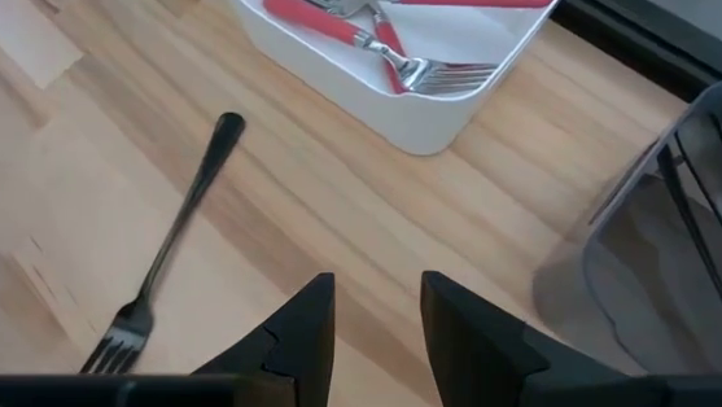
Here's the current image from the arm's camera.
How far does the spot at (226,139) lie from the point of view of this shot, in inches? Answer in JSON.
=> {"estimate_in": 11.4}
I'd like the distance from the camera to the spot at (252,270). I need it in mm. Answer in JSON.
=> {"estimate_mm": 259}
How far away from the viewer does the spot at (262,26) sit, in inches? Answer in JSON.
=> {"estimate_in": 10.6}
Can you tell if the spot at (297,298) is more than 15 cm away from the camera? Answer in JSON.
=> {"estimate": false}
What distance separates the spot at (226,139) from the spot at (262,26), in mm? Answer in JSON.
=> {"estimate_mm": 78}
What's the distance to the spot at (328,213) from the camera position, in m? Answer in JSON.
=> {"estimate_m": 0.272}
